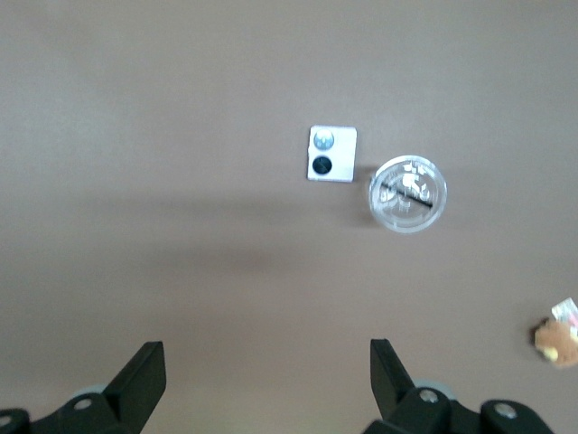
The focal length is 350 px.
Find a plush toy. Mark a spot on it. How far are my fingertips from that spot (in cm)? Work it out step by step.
Where the fingertips would meet: at (268, 345), depth ≈ 16.4 cm
Plush toy: at (554, 339), depth ≈ 57.7 cm
Ahead = object depth - fingertip depth = 57.7 - 16.4 = 41.3 cm
Right of the fingertips ≈ 45.0 cm
Down from the fingertips ≈ 14.2 cm
Total distance = sqrt(ahead^2 + right^2 + down^2) = sqrt(41.3^2 + 45.0^2 + 14.2^2) = 62.7 cm
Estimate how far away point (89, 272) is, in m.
0.64
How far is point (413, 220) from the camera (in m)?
0.45
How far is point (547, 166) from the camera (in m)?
0.56
